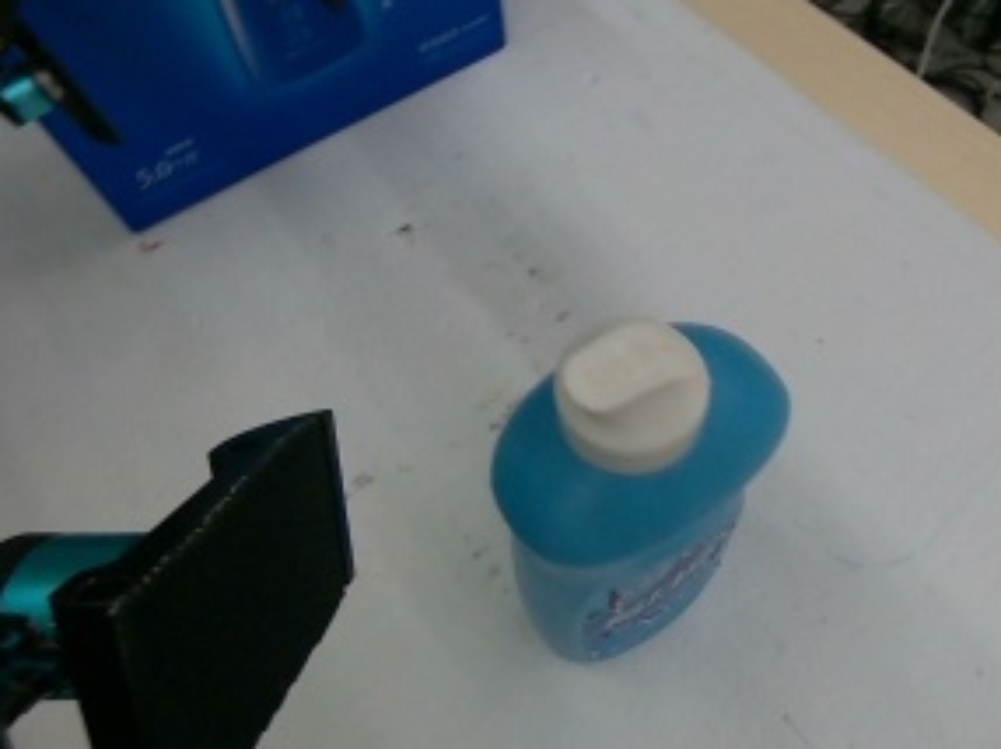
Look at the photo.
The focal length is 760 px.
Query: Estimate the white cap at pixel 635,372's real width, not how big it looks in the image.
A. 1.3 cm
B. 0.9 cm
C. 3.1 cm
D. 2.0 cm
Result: C
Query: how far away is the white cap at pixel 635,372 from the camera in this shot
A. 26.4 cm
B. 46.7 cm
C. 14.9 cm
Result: C
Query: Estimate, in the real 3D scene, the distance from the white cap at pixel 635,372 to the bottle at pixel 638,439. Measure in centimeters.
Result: 1.4 cm
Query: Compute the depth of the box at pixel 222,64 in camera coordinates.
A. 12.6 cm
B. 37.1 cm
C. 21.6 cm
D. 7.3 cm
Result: B
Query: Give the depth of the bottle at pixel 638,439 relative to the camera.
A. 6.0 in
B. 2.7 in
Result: A
